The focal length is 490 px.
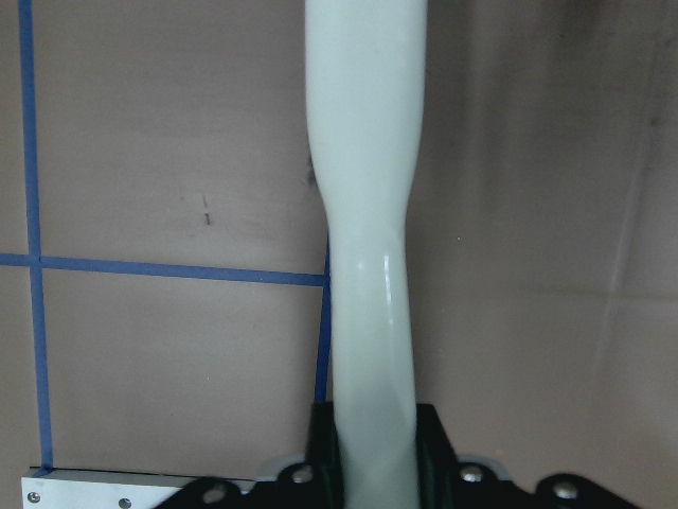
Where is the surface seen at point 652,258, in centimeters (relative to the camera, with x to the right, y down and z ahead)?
(25.9, 0.1, 40.9)

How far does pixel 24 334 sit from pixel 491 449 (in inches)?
16.39

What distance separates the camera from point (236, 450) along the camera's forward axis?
1.439 ft

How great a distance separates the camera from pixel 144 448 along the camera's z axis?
437 millimetres

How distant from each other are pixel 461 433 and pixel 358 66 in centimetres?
37.6

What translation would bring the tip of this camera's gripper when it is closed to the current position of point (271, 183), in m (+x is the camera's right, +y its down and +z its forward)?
(-0.068, -0.115, 0.233)

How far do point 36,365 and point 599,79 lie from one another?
0.52 metres

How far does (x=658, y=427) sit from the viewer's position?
1.440 feet

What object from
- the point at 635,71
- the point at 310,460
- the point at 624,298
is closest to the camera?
the point at 310,460

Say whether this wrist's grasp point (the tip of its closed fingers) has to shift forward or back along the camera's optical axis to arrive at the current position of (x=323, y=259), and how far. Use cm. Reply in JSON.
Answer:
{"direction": "forward", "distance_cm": 24.6}

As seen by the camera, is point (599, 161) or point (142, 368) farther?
point (142, 368)

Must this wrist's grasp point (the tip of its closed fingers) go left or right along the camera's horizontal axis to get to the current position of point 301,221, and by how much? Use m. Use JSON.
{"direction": "left", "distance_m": 0.045}

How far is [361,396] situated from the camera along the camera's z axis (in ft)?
0.46

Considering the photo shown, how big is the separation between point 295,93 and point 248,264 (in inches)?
5.55

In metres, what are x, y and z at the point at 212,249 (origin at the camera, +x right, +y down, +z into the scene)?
(-0.106, -0.006, 0.403)

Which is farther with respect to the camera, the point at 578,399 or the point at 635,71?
the point at 578,399

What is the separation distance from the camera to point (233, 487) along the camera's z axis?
0.11 metres

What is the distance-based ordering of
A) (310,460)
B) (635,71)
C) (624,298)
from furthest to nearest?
1. (624,298)
2. (635,71)
3. (310,460)

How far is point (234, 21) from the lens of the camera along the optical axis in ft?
1.21

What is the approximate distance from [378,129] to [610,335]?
36.8 cm

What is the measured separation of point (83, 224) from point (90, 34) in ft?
0.48

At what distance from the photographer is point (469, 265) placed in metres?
0.41

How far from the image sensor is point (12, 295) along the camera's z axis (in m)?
0.41

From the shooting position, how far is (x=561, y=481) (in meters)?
0.11

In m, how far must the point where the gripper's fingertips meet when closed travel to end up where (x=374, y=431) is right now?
0.02

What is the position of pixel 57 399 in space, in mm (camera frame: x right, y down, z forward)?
(-247, 124, 427)
